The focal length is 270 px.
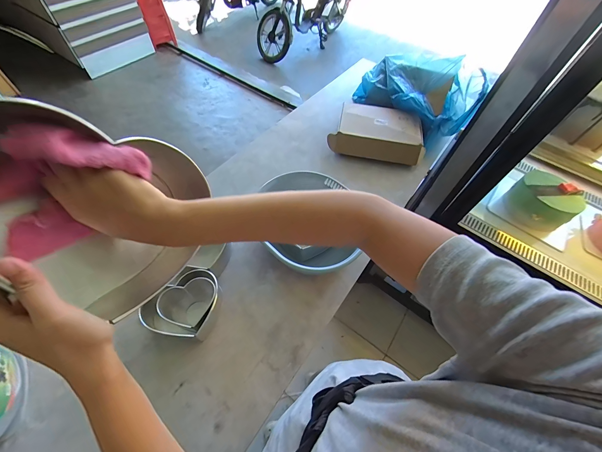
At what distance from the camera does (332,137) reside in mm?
975

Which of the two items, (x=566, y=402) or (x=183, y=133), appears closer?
(x=566, y=402)

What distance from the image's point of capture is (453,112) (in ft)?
3.345

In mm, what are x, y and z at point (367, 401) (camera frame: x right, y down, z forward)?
(74, 196, 299)

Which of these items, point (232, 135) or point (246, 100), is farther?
point (246, 100)

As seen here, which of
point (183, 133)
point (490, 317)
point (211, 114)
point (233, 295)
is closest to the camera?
point (490, 317)

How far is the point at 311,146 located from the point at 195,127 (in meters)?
1.380

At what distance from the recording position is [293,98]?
91.62 inches

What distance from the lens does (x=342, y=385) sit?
0.351m

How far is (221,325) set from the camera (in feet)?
2.073

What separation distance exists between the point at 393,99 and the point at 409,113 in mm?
87

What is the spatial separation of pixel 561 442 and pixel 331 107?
1090 millimetres

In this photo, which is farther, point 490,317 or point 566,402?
point 490,317

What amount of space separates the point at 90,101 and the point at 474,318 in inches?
114.76

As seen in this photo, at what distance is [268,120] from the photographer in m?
2.085

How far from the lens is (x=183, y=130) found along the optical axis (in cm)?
196.2

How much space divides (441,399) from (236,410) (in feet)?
1.608

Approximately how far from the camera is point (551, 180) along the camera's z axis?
98.4 cm

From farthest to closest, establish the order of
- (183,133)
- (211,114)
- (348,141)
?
1. (211,114)
2. (183,133)
3. (348,141)

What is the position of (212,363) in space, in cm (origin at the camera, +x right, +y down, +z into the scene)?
(-20.0, 30.8, 59.8)

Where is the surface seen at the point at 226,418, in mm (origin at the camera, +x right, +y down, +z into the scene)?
(-154, 397, 551)

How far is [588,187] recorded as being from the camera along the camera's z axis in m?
1.156

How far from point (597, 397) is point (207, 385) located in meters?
0.620
